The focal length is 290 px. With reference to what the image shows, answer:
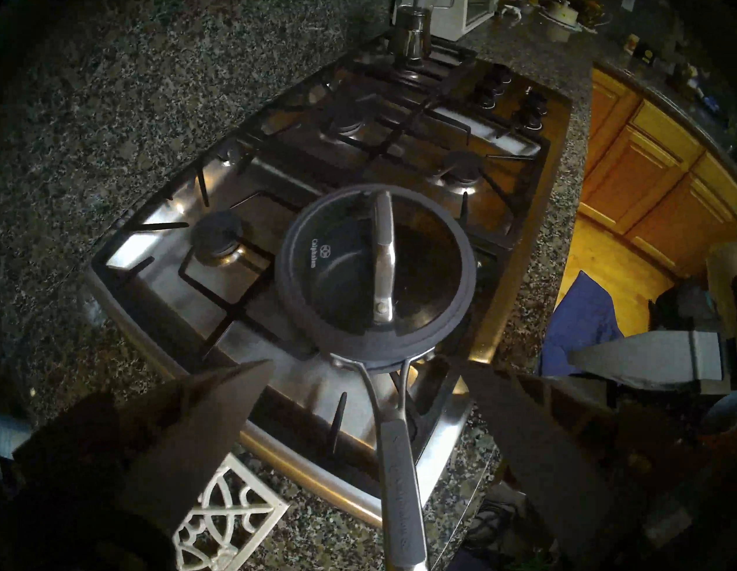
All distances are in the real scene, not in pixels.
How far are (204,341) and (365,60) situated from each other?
0.651 metres

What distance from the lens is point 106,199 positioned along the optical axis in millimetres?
357

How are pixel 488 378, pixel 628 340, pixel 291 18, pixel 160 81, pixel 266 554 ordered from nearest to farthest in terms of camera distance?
pixel 488 378
pixel 628 340
pixel 266 554
pixel 160 81
pixel 291 18

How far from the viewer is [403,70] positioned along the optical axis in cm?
55.3

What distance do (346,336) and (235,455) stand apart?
0.655 feet

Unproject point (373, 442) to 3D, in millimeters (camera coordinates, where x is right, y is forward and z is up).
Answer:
(6, 268, -154)

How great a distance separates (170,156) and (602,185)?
1821 mm

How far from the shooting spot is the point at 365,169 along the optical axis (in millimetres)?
406

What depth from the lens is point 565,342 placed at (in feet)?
3.997

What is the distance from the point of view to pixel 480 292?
326 millimetres

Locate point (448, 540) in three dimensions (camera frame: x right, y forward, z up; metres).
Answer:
(0.078, 0.233, -0.246)

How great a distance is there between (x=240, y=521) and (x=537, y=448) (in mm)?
289

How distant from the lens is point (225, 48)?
0.395 metres

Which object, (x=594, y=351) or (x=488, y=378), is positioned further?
(x=594, y=351)

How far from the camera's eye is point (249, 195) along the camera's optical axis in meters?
0.374

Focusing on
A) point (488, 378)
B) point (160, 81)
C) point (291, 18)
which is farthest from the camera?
point (291, 18)

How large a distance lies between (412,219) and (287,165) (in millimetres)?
256

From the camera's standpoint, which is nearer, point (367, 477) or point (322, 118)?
point (367, 477)

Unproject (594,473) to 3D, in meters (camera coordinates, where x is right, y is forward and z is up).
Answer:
(0.047, 0.048, -0.039)

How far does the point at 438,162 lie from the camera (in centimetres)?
43.7

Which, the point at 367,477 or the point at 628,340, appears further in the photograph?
the point at 367,477

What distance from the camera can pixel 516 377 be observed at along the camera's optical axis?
87 mm

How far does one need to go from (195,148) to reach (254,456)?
499 millimetres
